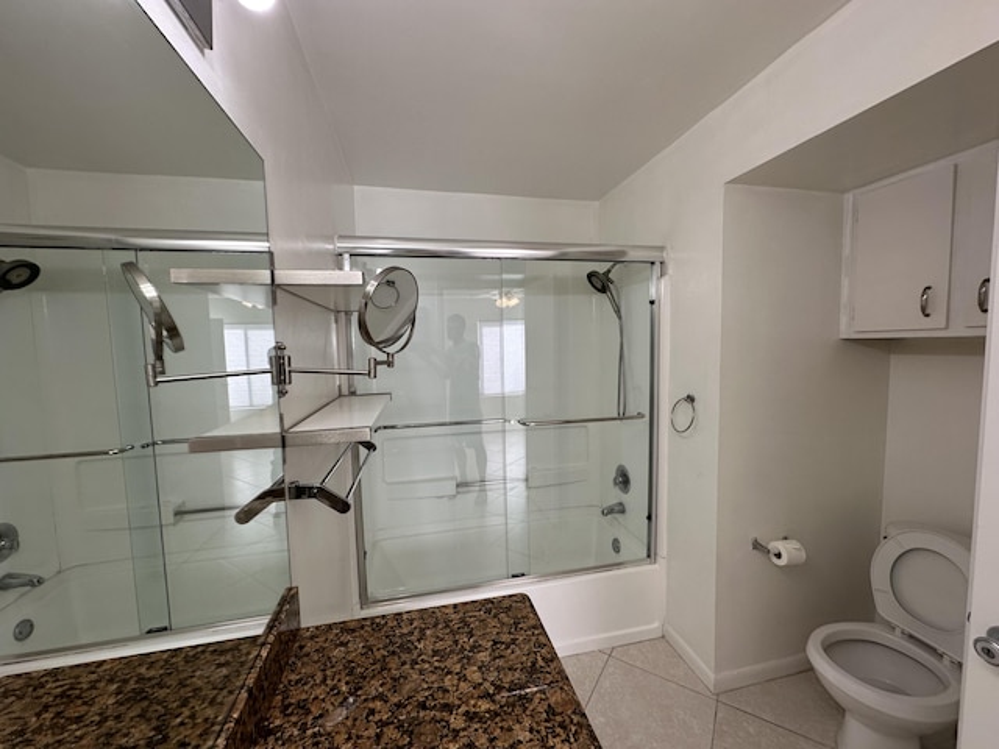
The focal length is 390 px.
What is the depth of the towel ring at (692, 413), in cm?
181.7
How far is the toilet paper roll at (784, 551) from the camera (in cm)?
159.8
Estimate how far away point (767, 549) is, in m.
1.67
